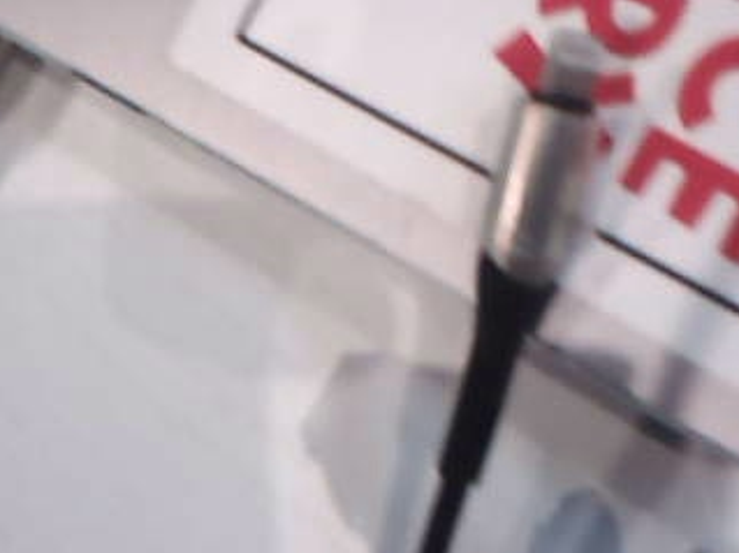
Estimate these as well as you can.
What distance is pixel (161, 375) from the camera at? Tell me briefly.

Pixel (161, 375) sits about 16.2 centimeters away.

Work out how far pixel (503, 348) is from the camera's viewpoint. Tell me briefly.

11.5 centimeters, roughly.

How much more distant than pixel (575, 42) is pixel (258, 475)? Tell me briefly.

Around 4.0 centimeters deeper.

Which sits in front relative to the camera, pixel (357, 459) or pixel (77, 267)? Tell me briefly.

Pixel (357, 459) is in front.

